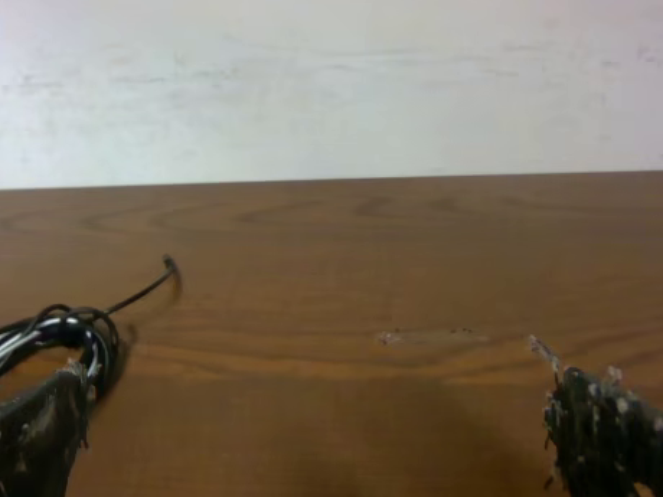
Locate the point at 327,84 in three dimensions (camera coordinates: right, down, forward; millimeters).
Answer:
(-5, -196, 560)

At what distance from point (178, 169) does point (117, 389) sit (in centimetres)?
37.0

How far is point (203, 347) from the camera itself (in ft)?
1.171

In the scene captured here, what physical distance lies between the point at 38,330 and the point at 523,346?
367mm

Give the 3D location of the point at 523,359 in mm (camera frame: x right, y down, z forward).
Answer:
(135, 78, 334)

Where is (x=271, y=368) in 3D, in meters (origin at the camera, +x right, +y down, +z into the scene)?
(-0.044, 0.086, 0.336)

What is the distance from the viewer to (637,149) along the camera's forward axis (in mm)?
586

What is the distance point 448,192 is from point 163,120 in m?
0.371

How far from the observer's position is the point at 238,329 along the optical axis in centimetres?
37.4

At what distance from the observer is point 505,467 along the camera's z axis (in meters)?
0.264

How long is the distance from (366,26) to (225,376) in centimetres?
40.9

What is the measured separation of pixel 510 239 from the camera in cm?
47.3

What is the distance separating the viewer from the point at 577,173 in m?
0.597

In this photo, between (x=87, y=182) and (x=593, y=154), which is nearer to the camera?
(x=593, y=154)

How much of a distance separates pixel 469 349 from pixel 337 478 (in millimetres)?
139

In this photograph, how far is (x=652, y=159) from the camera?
23.30 inches

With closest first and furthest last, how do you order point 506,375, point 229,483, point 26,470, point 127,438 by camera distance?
point 26,470 < point 229,483 < point 127,438 < point 506,375

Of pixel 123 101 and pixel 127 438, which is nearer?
pixel 127 438

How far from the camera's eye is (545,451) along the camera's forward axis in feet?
0.893

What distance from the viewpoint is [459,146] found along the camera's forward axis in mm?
592

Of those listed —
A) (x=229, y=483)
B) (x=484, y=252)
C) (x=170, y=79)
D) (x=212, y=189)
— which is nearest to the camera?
(x=229, y=483)

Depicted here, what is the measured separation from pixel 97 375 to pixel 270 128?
373mm
